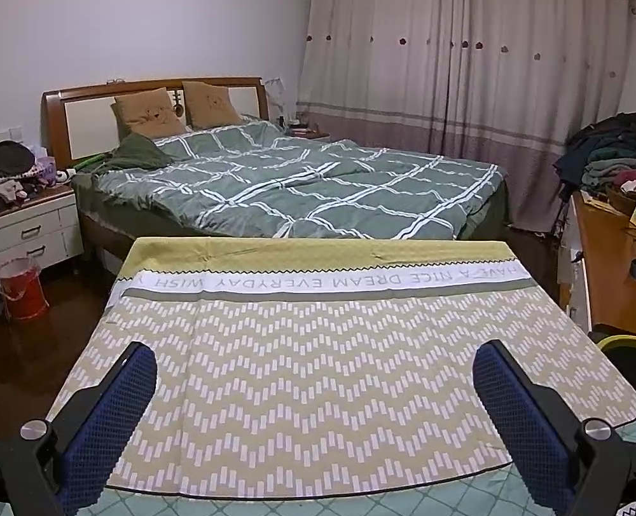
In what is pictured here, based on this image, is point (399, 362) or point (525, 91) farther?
point (525, 91)

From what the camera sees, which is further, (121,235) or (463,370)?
(121,235)

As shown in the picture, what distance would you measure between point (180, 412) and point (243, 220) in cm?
95.6

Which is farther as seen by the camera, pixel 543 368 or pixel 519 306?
pixel 519 306

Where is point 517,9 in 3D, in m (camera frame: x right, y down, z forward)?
(1.621, -1.969, 2.364)

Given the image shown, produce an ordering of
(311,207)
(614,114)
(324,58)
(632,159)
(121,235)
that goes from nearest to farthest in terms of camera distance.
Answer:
(311,207) → (121,235) → (632,159) → (614,114) → (324,58)

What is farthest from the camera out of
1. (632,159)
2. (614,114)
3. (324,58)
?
(324,58)

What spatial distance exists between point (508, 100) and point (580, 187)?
108.1 cm

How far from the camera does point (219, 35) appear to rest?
2693mm

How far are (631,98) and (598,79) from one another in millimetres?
329

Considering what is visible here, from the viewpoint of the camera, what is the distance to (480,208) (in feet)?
5.351

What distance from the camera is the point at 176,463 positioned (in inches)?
10.31

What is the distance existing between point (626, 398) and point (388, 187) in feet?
4.725

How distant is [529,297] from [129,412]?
553 mm

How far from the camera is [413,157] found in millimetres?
2324

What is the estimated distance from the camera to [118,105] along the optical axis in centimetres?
207.7

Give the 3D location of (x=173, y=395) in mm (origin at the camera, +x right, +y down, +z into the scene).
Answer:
(-132, 129, 330)

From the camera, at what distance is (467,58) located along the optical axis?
275.8 cm

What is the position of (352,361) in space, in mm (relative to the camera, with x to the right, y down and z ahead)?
(36, 108, 394)

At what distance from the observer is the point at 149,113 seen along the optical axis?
86.75 inches

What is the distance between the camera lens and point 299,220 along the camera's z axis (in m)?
1.219

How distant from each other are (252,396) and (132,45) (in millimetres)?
2650

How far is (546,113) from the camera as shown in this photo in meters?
2.559
